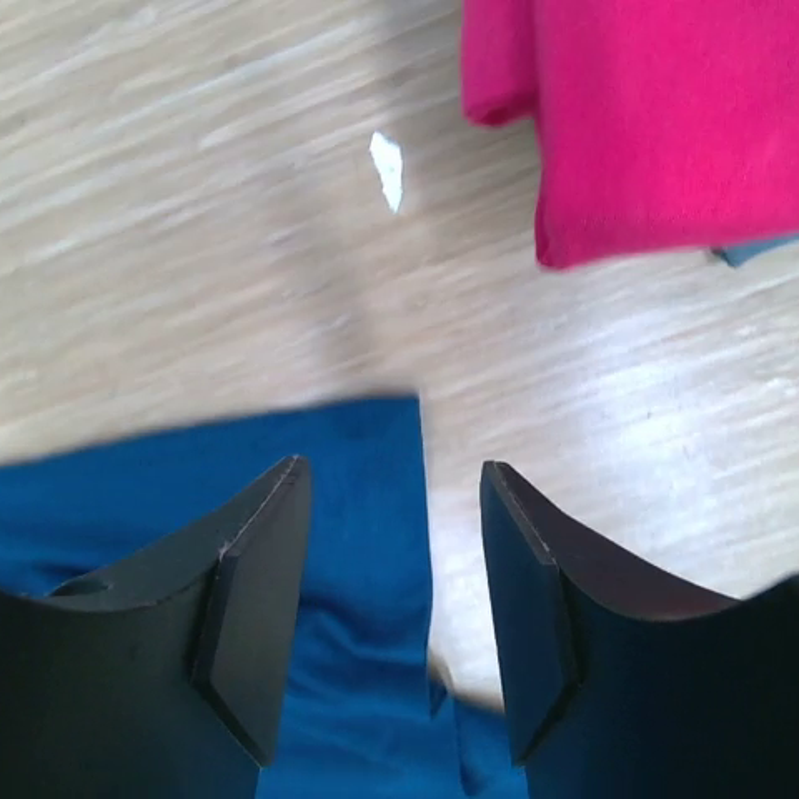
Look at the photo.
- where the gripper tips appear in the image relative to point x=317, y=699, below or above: above
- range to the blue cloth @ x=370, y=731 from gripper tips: 0.195 metres
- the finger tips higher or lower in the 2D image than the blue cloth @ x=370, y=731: higher
